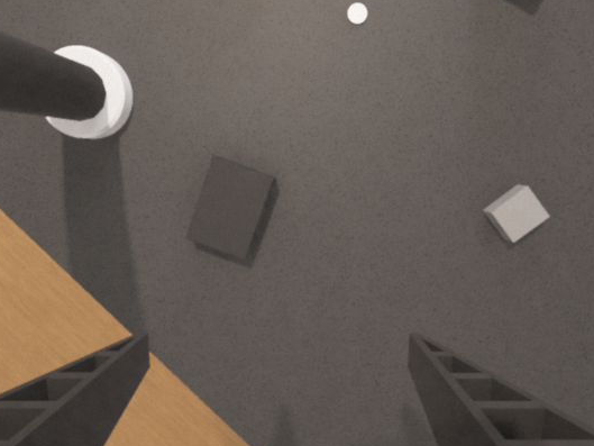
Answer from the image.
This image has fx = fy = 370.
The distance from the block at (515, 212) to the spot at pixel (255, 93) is 30 cm.
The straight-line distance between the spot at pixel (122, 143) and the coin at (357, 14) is 28 cm.
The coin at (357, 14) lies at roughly 37 cm from the camera.
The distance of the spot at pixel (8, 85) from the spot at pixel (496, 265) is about 47 cm.
